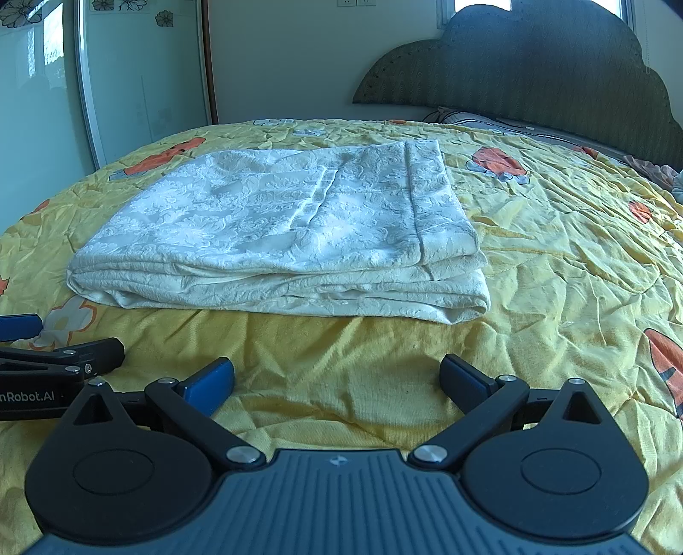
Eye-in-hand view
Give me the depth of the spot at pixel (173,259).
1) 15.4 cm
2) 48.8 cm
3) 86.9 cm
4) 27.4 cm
1) 15.4 cm
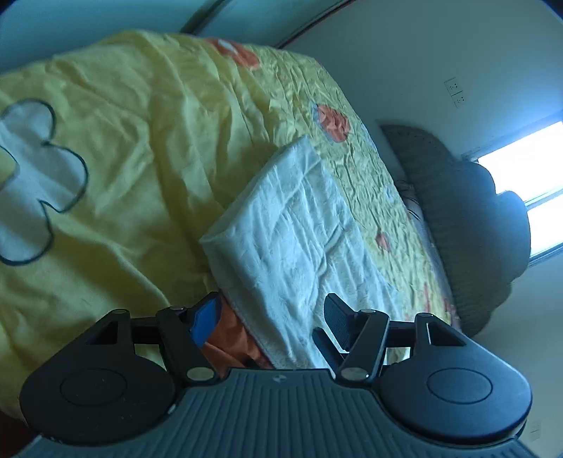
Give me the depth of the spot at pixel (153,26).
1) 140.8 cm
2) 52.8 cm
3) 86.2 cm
2) 52.8 cm
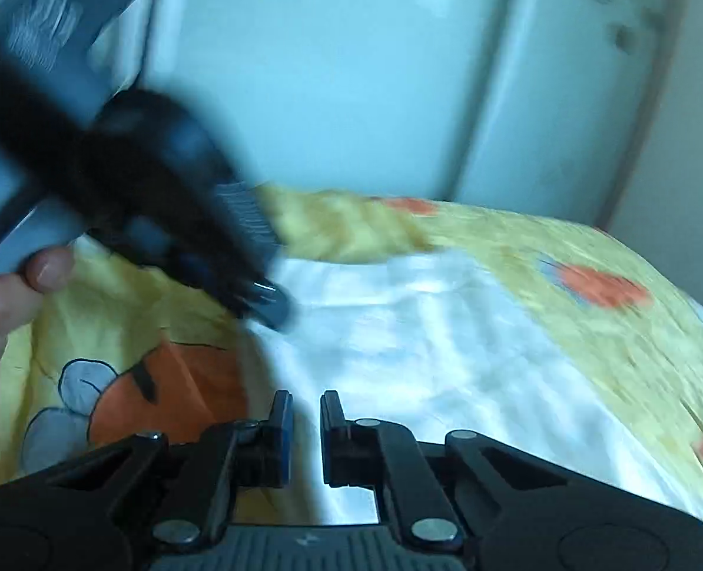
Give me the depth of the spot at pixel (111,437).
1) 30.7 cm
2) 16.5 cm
2) 16.5 cm
